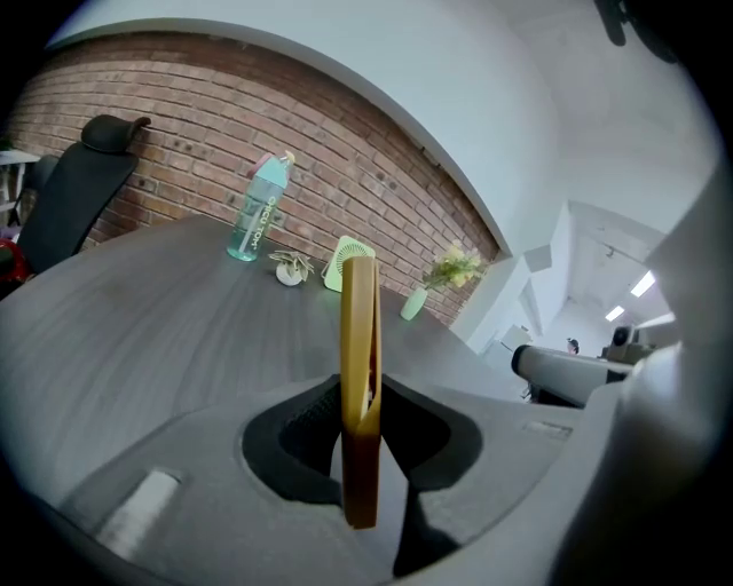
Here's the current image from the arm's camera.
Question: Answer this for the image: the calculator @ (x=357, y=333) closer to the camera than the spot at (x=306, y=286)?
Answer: Yes

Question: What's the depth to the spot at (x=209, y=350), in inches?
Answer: Maybe 5.8in.

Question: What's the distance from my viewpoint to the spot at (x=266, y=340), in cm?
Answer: Its depth is about 21.4cm.

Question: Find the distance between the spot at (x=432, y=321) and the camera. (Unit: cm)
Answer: Roughly 81.5cm from the viewpoint.

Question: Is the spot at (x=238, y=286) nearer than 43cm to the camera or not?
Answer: Yes

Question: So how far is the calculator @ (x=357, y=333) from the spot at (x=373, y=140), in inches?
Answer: The distance is about 31.7in.

